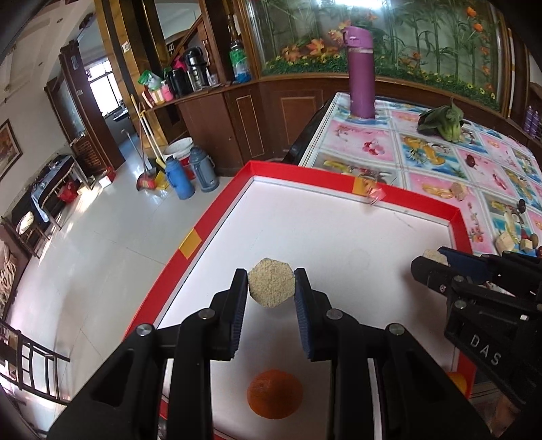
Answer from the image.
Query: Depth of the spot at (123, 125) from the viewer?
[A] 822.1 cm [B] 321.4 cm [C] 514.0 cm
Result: B
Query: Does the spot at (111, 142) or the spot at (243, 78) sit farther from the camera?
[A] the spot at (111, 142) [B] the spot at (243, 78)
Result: A
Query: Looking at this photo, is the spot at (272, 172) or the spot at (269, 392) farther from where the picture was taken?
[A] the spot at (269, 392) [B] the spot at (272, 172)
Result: B
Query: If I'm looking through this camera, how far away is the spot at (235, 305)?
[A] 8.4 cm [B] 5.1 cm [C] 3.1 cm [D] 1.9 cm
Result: A
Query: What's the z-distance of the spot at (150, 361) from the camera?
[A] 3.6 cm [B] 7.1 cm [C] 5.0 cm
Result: C
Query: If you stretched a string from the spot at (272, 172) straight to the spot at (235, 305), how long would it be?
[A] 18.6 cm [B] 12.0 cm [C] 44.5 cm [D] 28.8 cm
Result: A
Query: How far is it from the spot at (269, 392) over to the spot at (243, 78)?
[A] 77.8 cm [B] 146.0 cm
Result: B
